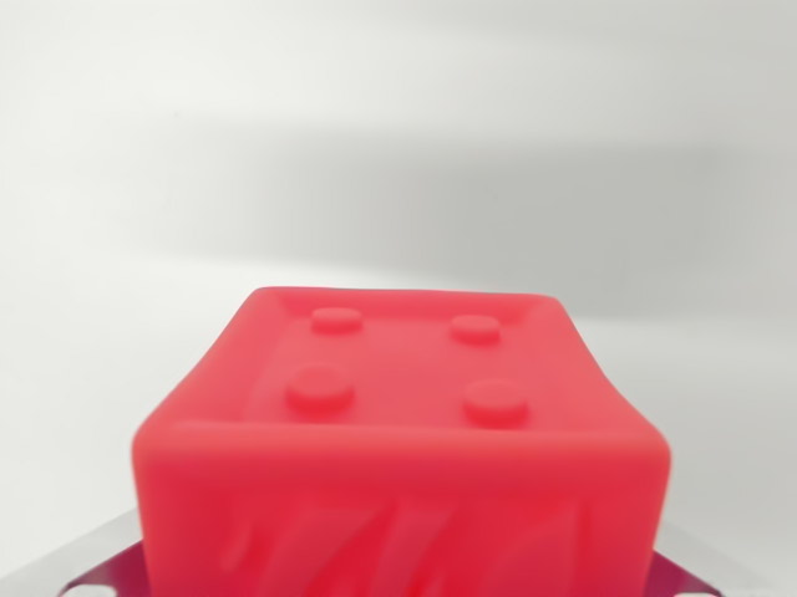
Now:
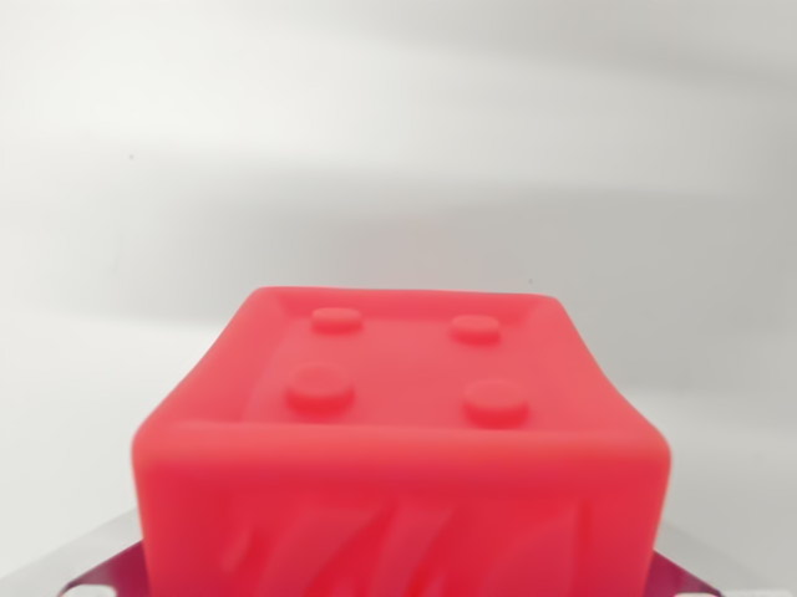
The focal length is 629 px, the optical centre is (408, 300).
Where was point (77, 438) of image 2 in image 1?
[134, 348]
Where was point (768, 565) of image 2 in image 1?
[703, 426]
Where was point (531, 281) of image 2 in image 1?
[488, 196]
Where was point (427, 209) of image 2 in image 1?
[402, 142]
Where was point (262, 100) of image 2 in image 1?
[266, 62]
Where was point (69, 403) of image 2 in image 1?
[126, 319]
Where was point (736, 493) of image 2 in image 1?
[669, 364]
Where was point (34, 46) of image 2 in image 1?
[88, 30]
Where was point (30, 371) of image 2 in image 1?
[94, 294]
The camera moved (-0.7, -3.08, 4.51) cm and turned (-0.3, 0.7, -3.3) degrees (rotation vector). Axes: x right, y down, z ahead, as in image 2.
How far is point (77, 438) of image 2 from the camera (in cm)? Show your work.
In image 1: (134, 348)
Lens distortion: small
Without the rotation = (134, 348) rotated by (0.3, -0.7, 3.3) degrees = (123, 329)
Parallax in y = 329 - 438 = -109 px
Pixels from centre = 329 - 300 = 29 px
Depth = (focal length · move down - pixels from centre · move ahead) / parallax = (629 · (-3.08) - 29 · 4.51) / (-109) = (-1937.32 - 130.79) / (-109) = -2068.11 / (-109) = 19.0 cm
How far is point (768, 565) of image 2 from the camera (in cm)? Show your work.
In image 1: (703, 426)
Lens distortion: small
Without the rotation = (703, 426) rotated by (0.3, -0.7, 3.3) degrees = (686, 438)
Parallax in y = 438 - 565 = -127 px
Pixels from centre = 438 - 300 = 138 px
Depth = (focal length · move down - pixels from centre · move ahead) / parallax = (629 · (-3.08) - 138 · 4.51) / (-127) = (-1937.32 - 622.38) / (-127) = -2559.7 / (-127) = 20.2 cm
